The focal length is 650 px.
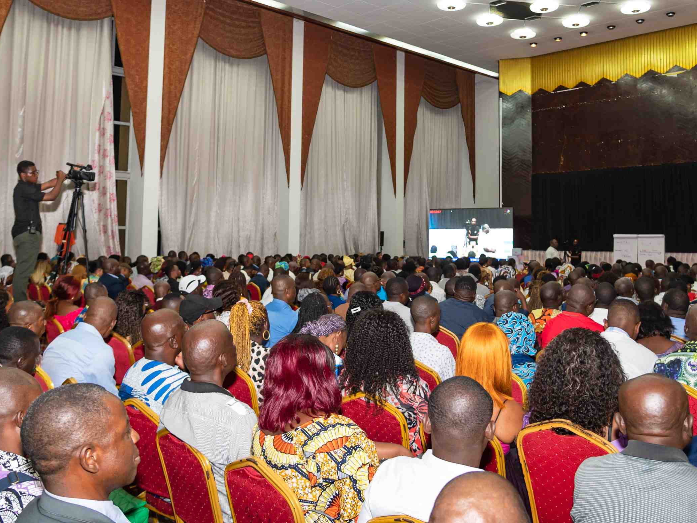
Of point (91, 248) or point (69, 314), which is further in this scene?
point (91, 248)

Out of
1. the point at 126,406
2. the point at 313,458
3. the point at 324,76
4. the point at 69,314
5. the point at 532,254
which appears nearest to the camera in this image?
the point at 313,458

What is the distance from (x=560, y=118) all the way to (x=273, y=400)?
1644 cm

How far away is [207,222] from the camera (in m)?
13.5

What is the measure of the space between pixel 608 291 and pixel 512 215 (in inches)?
398

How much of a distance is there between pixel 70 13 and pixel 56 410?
11645 millimetres

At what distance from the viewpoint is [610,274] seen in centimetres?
672

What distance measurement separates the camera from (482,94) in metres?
18.6

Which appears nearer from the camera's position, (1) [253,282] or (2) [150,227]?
(1) [253,282]

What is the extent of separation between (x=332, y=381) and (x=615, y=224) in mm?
16043

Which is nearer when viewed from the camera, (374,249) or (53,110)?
(53,110)

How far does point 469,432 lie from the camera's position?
1.70 meters

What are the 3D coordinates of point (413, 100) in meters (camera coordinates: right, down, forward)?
(1.66, -4.11, 16.60)

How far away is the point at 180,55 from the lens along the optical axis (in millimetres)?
12451

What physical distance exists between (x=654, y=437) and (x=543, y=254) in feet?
53.8

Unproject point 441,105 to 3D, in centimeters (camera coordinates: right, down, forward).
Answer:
(249, -419, 1750)

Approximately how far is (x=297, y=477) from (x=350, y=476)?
0.16 metres

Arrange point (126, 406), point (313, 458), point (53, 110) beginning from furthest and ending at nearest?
point (53, 110), point (126, 406), point (313, 458)

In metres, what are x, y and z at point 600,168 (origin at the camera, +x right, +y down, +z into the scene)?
(6.47, -2.39, 16.54)

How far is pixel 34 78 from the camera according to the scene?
449 inches

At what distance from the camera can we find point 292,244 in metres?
14.3

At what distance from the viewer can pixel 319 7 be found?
13431 millimetres

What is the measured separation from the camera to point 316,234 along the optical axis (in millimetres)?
15211
